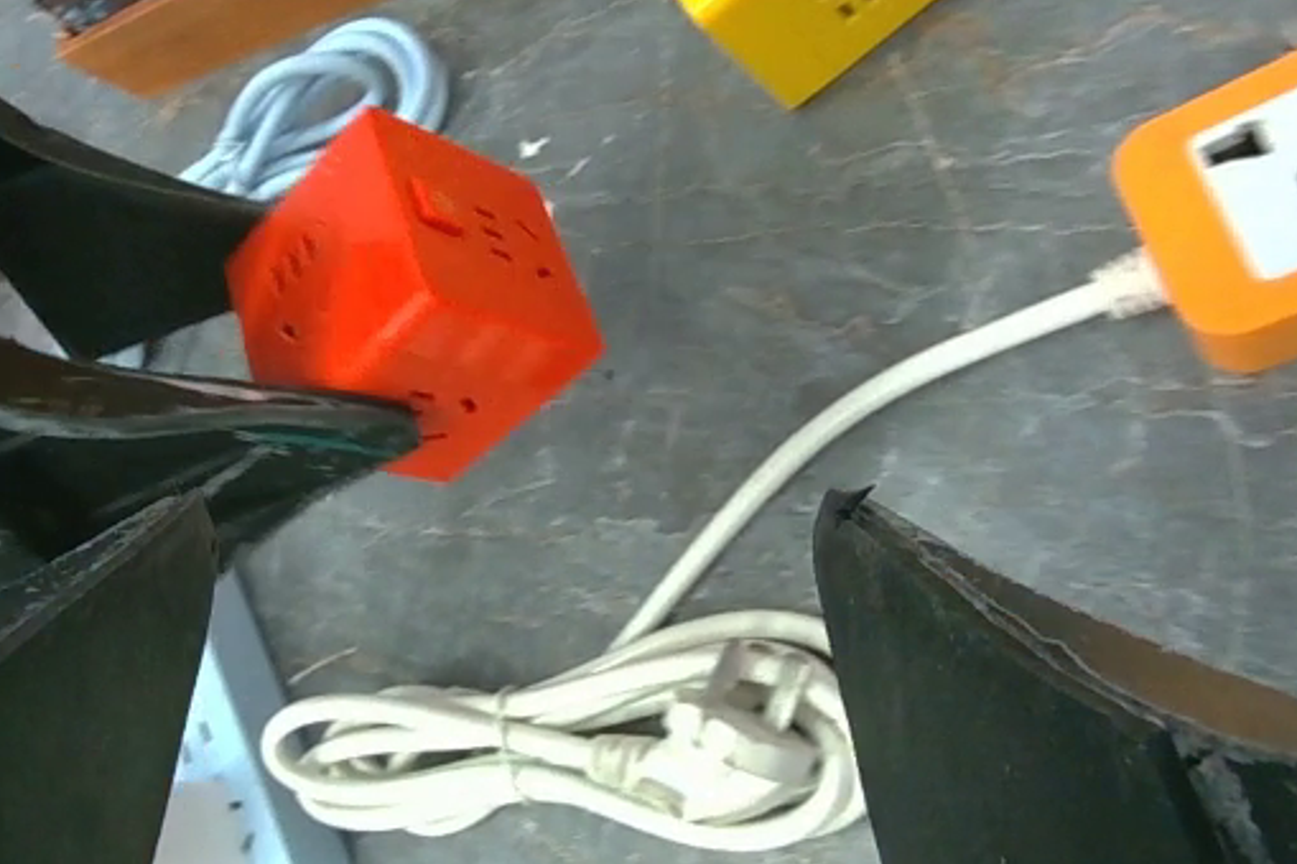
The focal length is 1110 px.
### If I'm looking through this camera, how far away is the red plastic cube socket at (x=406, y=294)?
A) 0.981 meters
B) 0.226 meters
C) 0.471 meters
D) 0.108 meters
B)

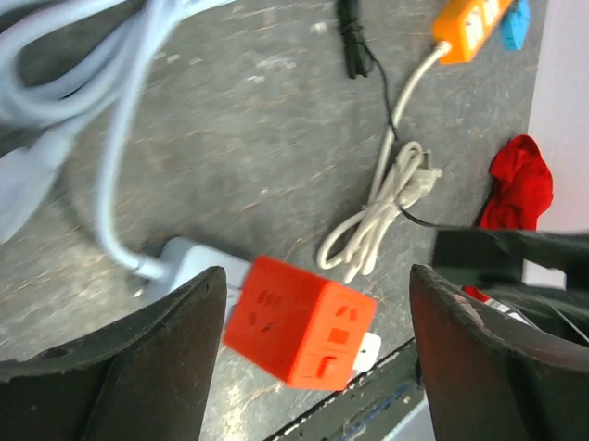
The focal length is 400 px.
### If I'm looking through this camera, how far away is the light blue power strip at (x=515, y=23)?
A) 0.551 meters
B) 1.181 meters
A)

